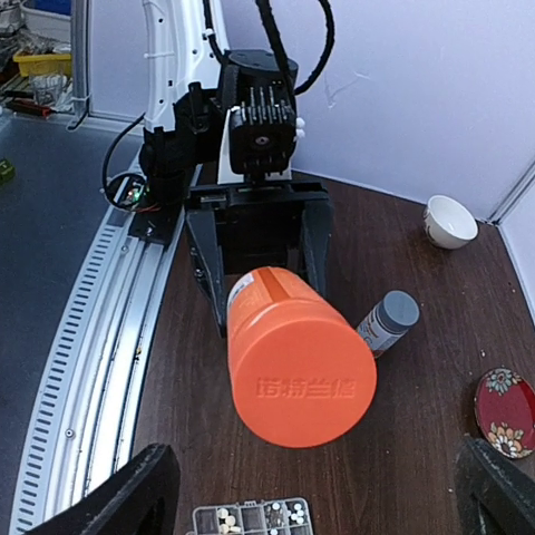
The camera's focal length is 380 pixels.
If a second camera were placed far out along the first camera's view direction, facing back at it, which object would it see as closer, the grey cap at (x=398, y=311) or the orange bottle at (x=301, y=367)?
The grey cap.

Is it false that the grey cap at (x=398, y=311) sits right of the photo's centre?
No.

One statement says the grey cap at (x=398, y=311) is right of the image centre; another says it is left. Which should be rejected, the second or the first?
The second.

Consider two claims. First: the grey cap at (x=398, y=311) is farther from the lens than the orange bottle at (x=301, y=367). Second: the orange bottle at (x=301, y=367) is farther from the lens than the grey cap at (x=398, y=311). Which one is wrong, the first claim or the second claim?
The second claim.

